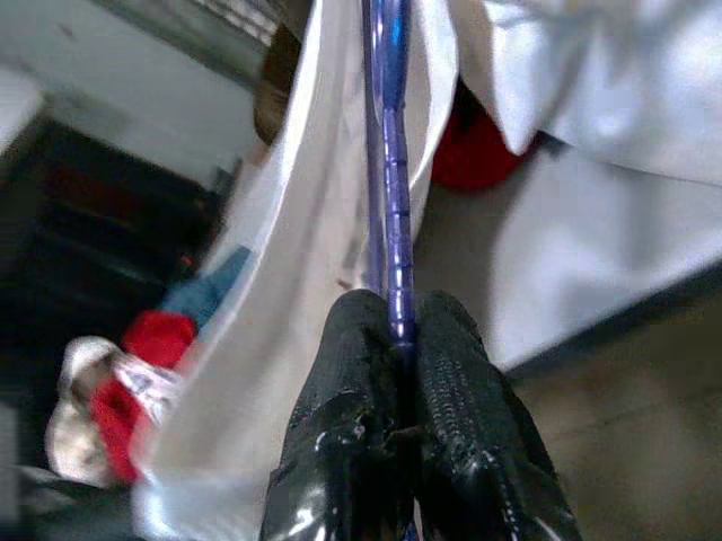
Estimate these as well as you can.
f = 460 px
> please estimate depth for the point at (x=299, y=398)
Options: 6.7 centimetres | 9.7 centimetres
6.7 centimetres
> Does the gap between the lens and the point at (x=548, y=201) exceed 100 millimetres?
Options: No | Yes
Yes
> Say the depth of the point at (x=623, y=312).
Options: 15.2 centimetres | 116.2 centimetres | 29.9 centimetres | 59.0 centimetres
15.2 centimetres
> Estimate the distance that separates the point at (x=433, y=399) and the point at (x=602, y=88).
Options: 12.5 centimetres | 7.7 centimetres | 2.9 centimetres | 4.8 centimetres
12.5 centimetres
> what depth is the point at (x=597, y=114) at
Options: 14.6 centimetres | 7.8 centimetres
14.6 centimetres
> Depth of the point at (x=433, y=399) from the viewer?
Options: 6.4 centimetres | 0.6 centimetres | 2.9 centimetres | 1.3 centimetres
6.4 centimetres
